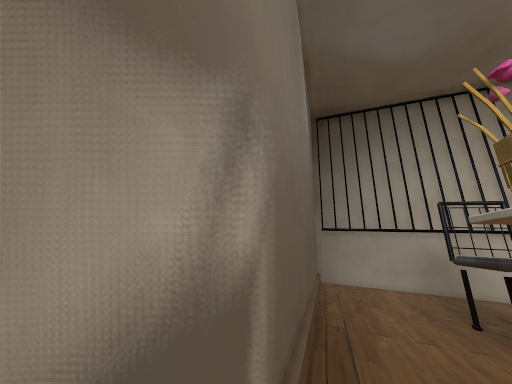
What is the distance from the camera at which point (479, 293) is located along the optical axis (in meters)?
2.26

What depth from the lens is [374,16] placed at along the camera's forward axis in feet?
6.66

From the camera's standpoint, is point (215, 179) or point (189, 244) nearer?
point (189, 244)

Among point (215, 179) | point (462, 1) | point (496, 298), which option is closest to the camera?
point (215, 179)

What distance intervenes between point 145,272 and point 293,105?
4.315ft

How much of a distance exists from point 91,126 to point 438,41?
3.66 meters

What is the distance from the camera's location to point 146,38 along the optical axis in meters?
0.18

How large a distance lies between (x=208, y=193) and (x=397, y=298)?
9.320 ft

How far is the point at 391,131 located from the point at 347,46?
1615 millimetres

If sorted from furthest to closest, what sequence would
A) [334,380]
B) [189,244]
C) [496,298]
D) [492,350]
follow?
1. [496,298]
2. [492,350]
3. [334,380]
4. [189,244]

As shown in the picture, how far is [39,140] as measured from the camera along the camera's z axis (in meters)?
0.11

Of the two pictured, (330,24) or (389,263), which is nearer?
(330,24)

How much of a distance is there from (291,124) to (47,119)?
3.645 feet

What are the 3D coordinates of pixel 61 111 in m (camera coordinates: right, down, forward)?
(-0.127, -0.053, 0.118)

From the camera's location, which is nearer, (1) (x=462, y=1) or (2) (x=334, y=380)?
(2) (x=334, y=380)

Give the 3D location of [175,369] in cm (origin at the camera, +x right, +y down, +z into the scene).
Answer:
(-8.6, 18.9, 19.3)

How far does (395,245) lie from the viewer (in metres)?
2.67

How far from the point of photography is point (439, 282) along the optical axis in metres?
2.41

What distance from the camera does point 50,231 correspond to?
111 millimetres

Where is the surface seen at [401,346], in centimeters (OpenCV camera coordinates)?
(86.8, 92.2, 108.3)

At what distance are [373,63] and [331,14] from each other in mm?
974

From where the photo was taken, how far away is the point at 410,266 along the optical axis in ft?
8.38

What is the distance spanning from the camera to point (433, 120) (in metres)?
2.94
